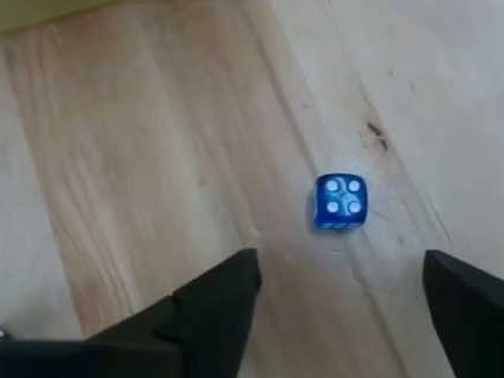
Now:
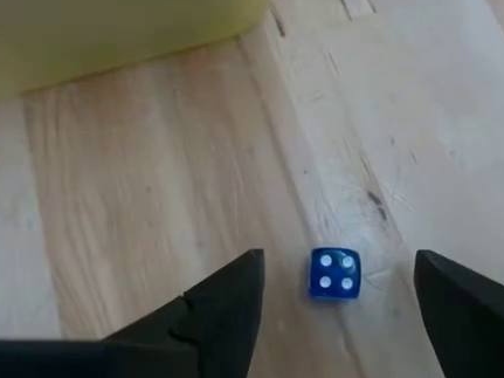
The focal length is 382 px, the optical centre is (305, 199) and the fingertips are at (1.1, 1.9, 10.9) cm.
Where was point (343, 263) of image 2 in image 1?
[349, 188]
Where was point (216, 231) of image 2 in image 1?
[218, 168]
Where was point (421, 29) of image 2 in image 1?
out of view
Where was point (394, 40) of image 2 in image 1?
out of view
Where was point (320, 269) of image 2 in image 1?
[327, 195]
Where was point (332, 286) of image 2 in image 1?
[340, 210]
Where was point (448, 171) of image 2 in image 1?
[446, 101]
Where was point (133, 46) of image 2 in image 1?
out of view
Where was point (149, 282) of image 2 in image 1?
[152, 223]
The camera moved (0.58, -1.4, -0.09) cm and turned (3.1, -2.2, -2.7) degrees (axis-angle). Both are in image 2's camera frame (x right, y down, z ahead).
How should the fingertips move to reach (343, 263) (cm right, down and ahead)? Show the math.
Same point in image 1: (349, 188)
Lens distortion: small
Corrected for the turn = (349, 188) rotated by (-3.1, 2.2, 2.7) degrees = (364, 211)
Parallax in y = 211 - 263 = -52 px
Pixels from centre = 211 - 199 = 12 px
Depth = (focal length × move down - pixels from centre × move ahead) / parallax = (382 × (-1.4) - 12 × (-0.09)) / (-52) = (-534.8 - (-1.08)) / (-52) = -533.72 / (-52) = 10.3 cm
Right of the camera = (x - centre x) × depth / focal length = (343 - 305) × 10.3 / 382 = 1.0 cm
Down from the camera = (y - centre y) × depth / focal length = (263 - 199) × 10.3 / 382 = 1.7 cm
Offset = (right, down, depth) - fingertips = (1.0, 1.7, 10.3) - (1.1, 1.9, 10.9) = (-0.1, -0.2, -0.6) cm
Is that point where the fingertips would close? yes
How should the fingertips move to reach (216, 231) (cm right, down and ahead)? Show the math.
Same point in image 1: (218, 168)
Lens distortion: small
Corrected for the turn = (218, 168) rotated by (-3.1, 2.2, 2.7) degrees = (235, 185)
Parallax in y = 185 - 231 = -46 px
Pixels from centre = 185 - 199 = -14 px
Depth = (focal length × move down - pixels from centre × move ahead) / parallax = (382 × (-1.4) - (-14) × (-0.09)) / (-46) = (-534.8 - 1.26) / (-46) = -536.06 / (-46) = 11.7 cm
Right of the camera = (x - centre x) × depth / focal length = (216 - 305) × 11.7 / 382 = -2.7 cm
Down from the camera = (y - centre y) × depth / focal length = (231 - 199) × 11.7 / 382 = 1.0 cm
Offset = (right, down, depth) - fingertips = (-2.7, 1.0, 11.7) - (1.1, 1.9, 10.9) = (-3.8, -0.9, 0.8) cm
Is that point where the fingertips would close? maybe
